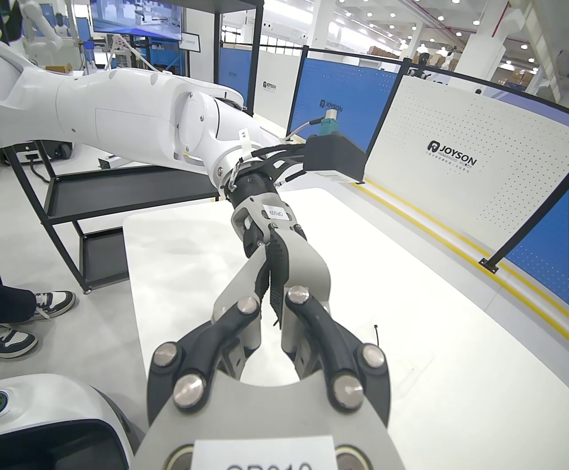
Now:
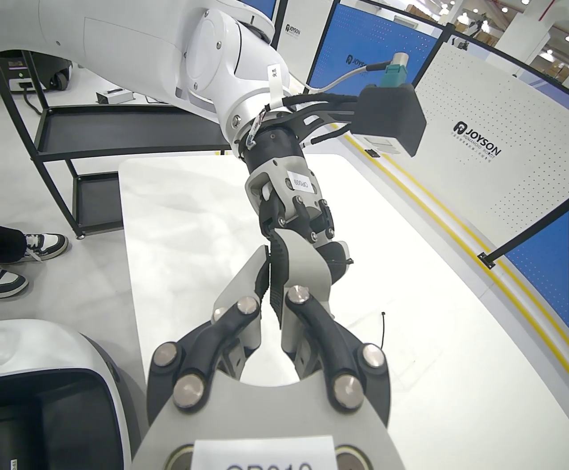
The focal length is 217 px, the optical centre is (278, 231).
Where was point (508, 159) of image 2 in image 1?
[485, 167]
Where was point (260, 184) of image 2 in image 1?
[243, 217]
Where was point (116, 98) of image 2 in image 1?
[117, 162]
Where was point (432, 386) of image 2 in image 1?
[434, 391]
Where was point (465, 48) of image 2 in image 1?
[424, 77]
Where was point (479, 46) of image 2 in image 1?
[438, 73]
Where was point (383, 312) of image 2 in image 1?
[375, 325]
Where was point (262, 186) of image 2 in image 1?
[244, 219]
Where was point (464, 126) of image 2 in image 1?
[437, 144]
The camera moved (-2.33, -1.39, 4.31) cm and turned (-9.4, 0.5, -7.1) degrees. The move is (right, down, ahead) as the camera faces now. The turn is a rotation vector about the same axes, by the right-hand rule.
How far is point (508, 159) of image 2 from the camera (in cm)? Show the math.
In image 1: (485, 167)
Lens distortion: too large to triangulate
Depth ≈ 122.5 cm
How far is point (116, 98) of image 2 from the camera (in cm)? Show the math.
In image 1: (117, 162)
Lens distortion: too large to triangulate
Depth ≈ 128.6 cm
